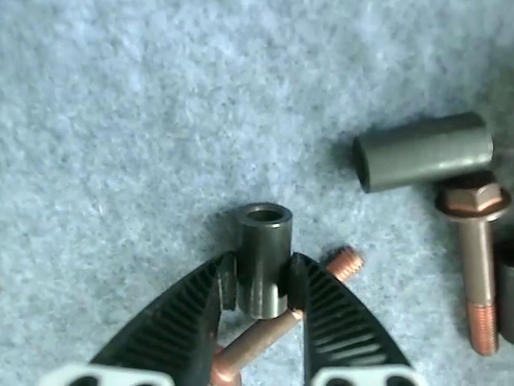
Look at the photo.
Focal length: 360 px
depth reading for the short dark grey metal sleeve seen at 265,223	10.6 cm
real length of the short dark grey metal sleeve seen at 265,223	3.7 cm
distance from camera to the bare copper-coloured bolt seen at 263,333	13.0 cm
